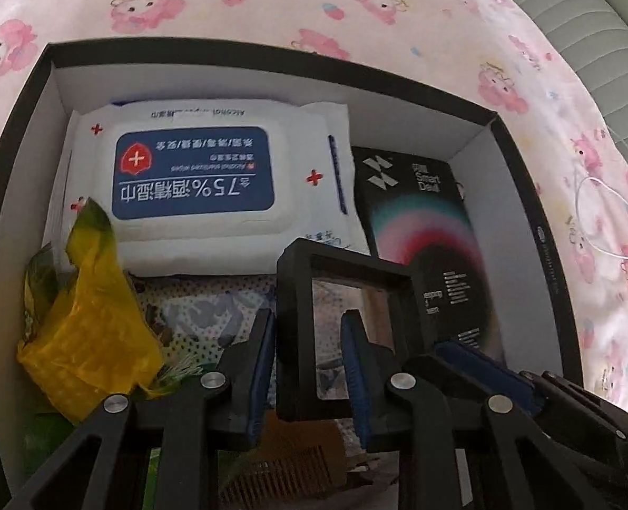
**Give the pixel coordinates of the blue label. (Use 'absent' if it's out of view.)**
(198,178)

**Check whether the camera can see a yellow crumpled wrapper.**
Yes

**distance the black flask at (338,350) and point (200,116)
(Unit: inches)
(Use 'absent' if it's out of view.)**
absent

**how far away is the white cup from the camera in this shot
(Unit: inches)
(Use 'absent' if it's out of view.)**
absent

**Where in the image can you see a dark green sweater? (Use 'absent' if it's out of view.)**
absent

